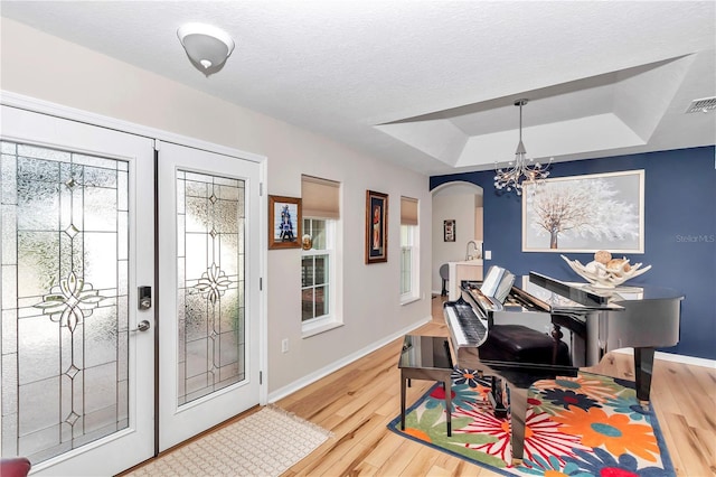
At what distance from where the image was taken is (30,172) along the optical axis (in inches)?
67.7

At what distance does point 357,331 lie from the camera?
3988mm

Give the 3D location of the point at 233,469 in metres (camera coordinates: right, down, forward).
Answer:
(-0.77, 1.42, 2.09)

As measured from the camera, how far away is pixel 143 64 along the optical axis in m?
2.05

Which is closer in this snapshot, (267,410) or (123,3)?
(123,3)

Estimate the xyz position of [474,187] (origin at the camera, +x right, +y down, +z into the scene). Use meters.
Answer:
(1.91, -0.83, 5.53)

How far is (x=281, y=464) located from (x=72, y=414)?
3.98ft

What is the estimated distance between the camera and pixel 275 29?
169 centimetres

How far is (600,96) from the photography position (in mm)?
3264

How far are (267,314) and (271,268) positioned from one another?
0.39 meters

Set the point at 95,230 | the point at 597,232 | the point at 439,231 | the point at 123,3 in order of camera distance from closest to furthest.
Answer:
the point at 123,3
the point at 95,230
the point at 597,232
the point at 439,231

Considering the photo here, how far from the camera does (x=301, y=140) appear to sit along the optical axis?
3240mm

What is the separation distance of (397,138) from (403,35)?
1.78 metres

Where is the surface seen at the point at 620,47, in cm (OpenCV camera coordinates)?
(144, -105, 186)

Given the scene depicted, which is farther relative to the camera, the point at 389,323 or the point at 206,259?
the point at 389,323

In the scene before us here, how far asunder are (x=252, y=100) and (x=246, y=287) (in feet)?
4.79

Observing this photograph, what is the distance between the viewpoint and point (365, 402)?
2.90 metres

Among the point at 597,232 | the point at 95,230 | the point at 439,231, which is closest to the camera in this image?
the point at 95,230

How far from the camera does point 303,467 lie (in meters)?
2.10

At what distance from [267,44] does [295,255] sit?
1.84 meters

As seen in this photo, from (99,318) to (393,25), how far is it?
2.28 metres

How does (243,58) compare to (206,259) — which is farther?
(206,259)

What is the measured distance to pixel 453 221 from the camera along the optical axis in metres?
8.48
